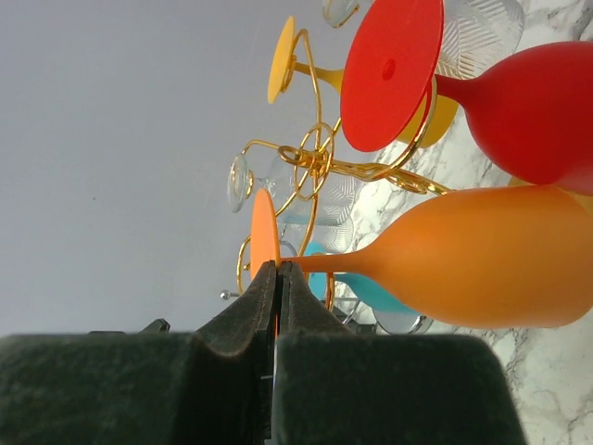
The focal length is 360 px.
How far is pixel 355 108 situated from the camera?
0.177m

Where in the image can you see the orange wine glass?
[482,255]

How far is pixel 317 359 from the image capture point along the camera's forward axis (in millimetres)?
32

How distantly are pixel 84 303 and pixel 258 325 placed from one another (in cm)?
84.7

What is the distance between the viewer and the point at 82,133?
57.0 centimetres

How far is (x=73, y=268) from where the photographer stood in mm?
719

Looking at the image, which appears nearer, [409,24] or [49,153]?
[409,24]

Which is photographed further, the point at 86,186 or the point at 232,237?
the point at 232,237

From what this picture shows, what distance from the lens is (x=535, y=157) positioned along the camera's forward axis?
7.29 inches

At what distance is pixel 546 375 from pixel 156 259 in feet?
2.259

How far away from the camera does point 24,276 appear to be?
0.697 metres

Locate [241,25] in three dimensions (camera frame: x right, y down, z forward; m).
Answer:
(-0.087, -0.298, 0.538)

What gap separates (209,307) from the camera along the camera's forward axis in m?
0.898

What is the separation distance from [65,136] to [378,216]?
1.820 feet

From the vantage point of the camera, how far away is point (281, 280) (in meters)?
0.123

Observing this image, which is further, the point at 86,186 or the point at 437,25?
the point at 86,186

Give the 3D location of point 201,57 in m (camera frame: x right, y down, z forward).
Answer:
(-0.149, -0.255, 0.551)

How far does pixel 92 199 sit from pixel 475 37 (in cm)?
64.0

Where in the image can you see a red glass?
(533, 115)
